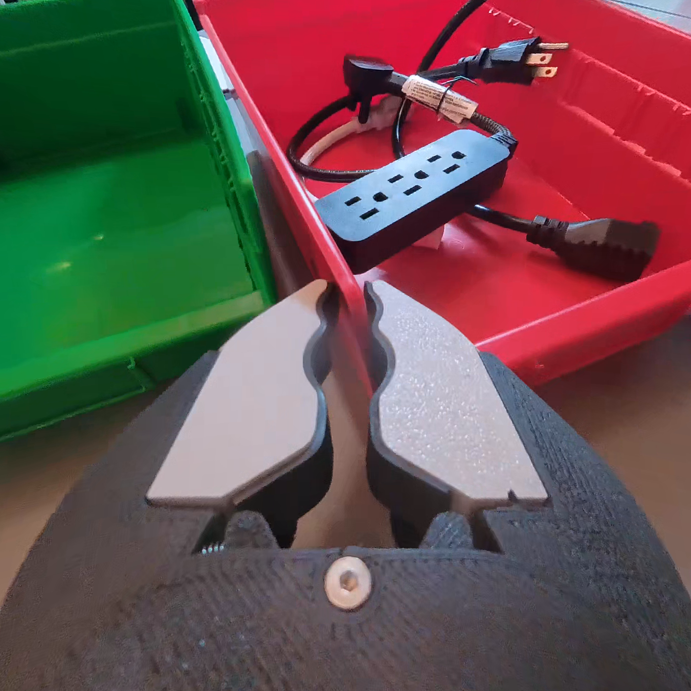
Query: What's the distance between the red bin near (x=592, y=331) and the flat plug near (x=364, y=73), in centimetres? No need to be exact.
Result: ~24 centimetres
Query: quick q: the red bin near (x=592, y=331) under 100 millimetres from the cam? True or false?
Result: False
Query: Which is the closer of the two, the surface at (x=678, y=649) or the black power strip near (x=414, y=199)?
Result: The surface at (x=678, y=649)
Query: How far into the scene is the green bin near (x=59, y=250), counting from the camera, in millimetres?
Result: ~270 millimetres
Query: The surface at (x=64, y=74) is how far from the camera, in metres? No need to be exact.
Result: ~0.29 metres
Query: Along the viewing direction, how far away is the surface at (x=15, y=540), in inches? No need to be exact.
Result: ~7 inches
